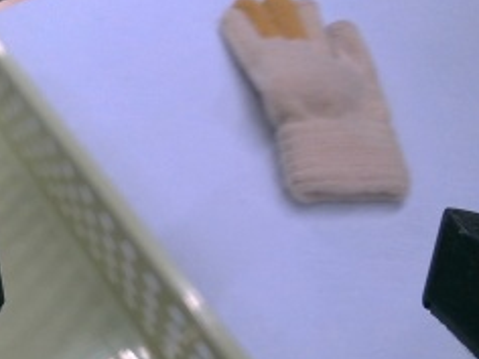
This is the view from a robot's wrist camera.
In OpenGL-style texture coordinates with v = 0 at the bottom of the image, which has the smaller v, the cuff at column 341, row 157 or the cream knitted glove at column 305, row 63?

The cuff.

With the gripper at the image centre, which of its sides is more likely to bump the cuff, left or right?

Right.

